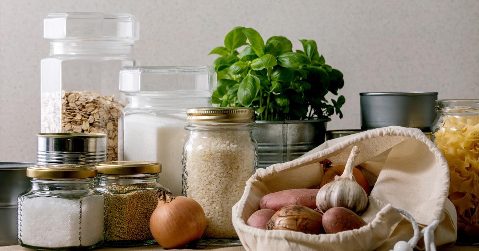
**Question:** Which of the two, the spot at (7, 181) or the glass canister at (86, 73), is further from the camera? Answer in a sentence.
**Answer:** I think the glass canister at (86, 73).

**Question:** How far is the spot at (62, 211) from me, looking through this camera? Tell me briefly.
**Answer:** Depth: 854 millimeters.

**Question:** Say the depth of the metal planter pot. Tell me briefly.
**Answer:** Roughly 1006 millimeters.

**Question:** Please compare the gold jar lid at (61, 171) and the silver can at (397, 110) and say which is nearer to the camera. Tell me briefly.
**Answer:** Should be the gold jar lid.

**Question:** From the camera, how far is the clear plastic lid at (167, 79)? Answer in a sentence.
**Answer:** That's 1017 millimeters.

